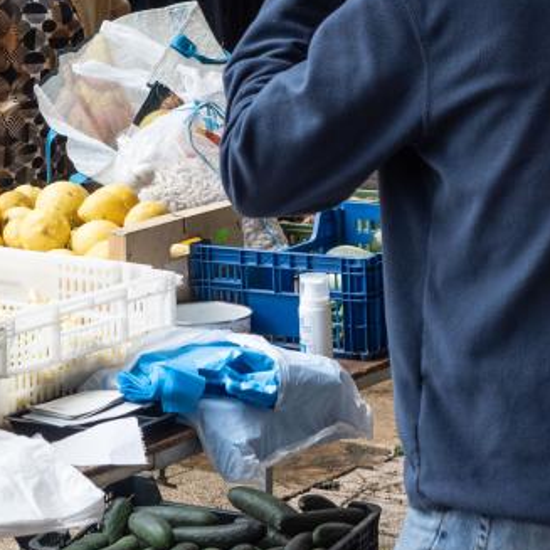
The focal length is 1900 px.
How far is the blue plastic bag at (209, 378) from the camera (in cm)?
304.9
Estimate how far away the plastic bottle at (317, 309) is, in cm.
333.2
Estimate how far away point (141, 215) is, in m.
3.706
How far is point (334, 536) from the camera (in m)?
3.555
